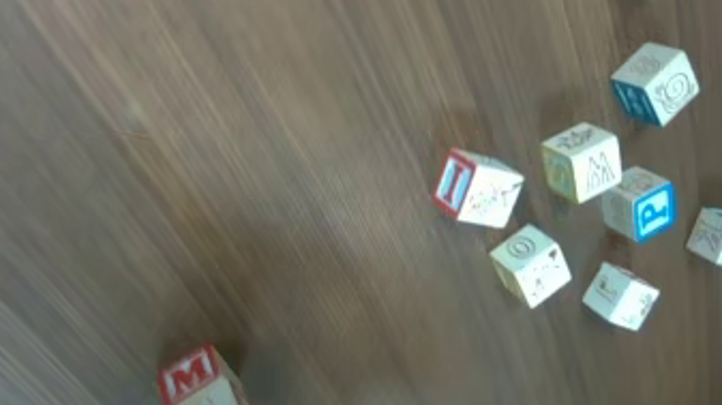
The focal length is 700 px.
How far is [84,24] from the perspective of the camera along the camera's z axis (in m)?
0.279

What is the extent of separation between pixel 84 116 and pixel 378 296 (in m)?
0.170

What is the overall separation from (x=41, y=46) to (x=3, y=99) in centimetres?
2.5

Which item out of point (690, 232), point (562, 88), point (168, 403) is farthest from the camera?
point (690, 232)

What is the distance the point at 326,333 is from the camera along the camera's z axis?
0.373 m

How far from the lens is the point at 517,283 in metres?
0.382

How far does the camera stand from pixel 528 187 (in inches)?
15.35

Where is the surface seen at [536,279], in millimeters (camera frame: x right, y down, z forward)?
(98, 43, 379)

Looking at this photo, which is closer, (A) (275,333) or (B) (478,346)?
(A) (275,333)

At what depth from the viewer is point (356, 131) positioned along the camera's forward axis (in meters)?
0.338

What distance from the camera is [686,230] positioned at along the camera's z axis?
0.458 meters

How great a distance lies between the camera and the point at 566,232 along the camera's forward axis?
414 mm

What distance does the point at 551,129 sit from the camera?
0.382 meters

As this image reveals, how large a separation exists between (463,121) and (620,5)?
0.356 feet

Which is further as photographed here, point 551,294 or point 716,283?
point 716,283

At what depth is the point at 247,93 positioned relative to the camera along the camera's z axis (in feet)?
1.022

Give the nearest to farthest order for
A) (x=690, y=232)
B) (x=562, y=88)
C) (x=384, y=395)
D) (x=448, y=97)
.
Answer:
(x=448, y=97)
(x=562, y=88)
(x=384, y=395)
(x=690, y=232)

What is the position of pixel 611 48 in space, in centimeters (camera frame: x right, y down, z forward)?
(13.9, -8.5, 37.8)

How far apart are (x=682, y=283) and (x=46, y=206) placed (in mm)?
405

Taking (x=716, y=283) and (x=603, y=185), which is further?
(x=716, y=283)

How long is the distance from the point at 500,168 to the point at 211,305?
0.158 meters

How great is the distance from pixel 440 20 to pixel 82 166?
17.1cm

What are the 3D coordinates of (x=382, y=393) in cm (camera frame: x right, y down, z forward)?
(1.3, 11.2, 40.4)
